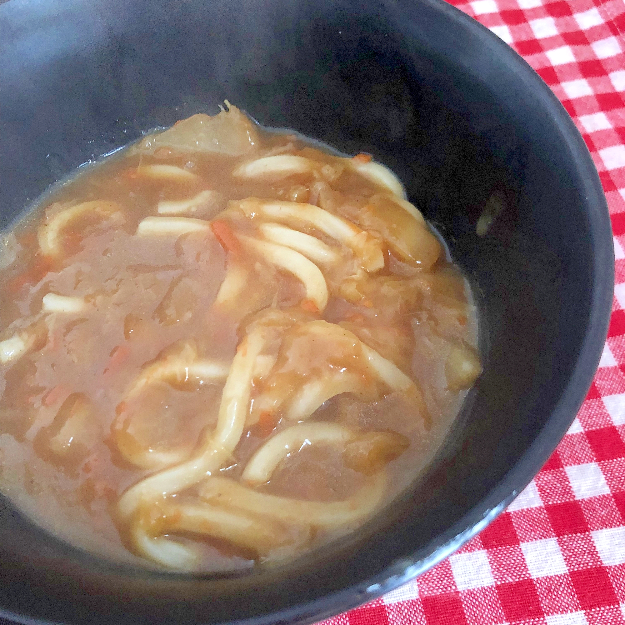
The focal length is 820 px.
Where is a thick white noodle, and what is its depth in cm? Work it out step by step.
Position in the image: (212, 440)
Edges: (126, 517), (263, 329)
Apparent span = √((263 - 126)² + (517 - 329)²) = 233 px
Physical span ≈ 5.2 cm
Distance from the camera = focal length × physical span / apparent span = 820 × 5.2 / 233 = 18.3 cm
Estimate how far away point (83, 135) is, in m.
0.243
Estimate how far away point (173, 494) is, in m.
0.181
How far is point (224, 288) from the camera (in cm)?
20.6
